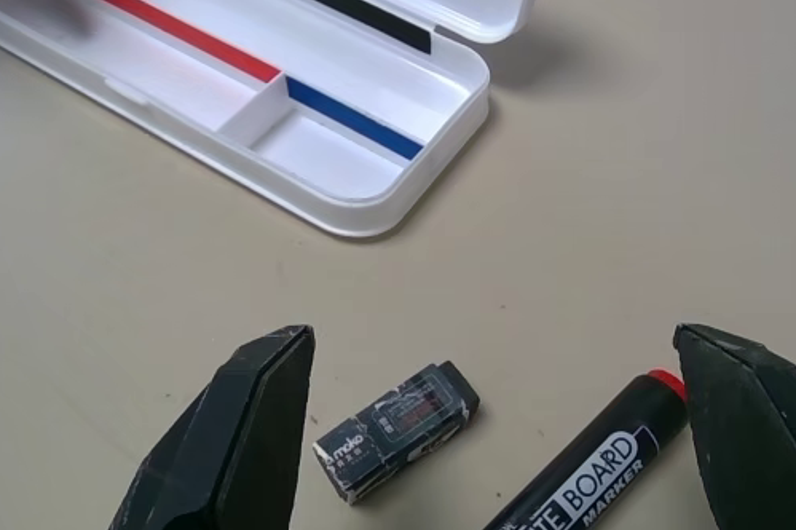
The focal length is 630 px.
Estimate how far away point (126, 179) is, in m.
0.201
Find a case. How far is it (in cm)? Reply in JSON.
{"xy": [283, 53], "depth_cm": 23.6}
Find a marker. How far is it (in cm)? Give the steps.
Position in the image: (567, 500)
Edges: (542, 470), (595, 523)
Span in pixels = √((595 − 542)² + (523 − 470)²) = 75 px
Actual span ≈ 1.8 cm
Distance = focal length × actual span ÷ span in pixels = 630 × 1.8 ÷ 75 = 15.1 cm
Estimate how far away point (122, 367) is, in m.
0.168
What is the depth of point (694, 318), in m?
0.188
